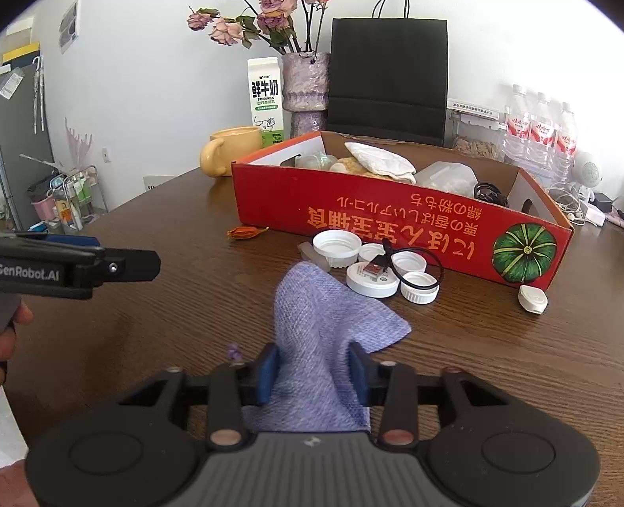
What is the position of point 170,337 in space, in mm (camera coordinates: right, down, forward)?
(-98, 56, 179)

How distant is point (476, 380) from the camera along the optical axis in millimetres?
74

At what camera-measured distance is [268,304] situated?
0.683 ft

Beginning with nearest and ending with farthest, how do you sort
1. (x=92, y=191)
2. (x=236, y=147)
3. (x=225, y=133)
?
(x=236, y=147)
(x=225, y=133)
(x=92, y=191)

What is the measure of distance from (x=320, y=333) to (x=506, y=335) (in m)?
0.14

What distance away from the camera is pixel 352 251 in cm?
23.8

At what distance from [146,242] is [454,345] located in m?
0.32

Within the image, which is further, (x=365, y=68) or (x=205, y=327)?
(x=365, y=68)

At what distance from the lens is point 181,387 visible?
7.3 cm

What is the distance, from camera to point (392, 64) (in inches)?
19.35

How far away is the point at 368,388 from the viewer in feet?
0.29

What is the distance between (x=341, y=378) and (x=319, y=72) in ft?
2.10

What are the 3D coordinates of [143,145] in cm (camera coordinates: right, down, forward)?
(-74.6, -50.3, 109.6)

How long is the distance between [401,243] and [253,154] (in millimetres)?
186

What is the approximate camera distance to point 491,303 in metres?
0.20

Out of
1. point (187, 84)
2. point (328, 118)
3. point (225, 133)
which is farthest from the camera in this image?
point (187, 84)

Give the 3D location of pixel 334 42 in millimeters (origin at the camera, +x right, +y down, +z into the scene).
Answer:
(47, -463, 516)

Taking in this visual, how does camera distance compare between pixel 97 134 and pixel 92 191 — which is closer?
pixel 97 134

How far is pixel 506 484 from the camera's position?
1.21 inches

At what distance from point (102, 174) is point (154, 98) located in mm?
761

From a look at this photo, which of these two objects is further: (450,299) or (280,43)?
(280,43)

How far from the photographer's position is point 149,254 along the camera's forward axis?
0.15m

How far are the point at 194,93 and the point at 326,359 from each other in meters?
1.03
